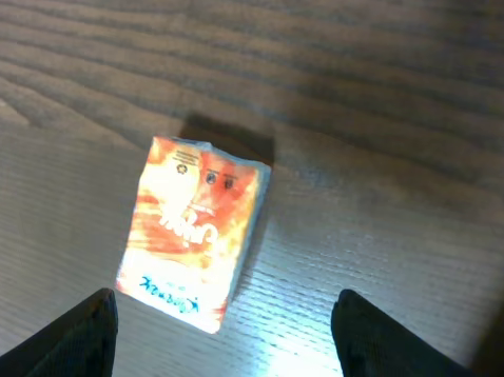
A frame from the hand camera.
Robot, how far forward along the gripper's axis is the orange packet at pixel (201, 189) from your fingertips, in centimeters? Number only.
5.4

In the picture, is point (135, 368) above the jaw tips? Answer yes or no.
No.

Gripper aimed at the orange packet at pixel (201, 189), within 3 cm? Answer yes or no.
Yes.

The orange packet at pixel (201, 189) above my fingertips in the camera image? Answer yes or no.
Yes.

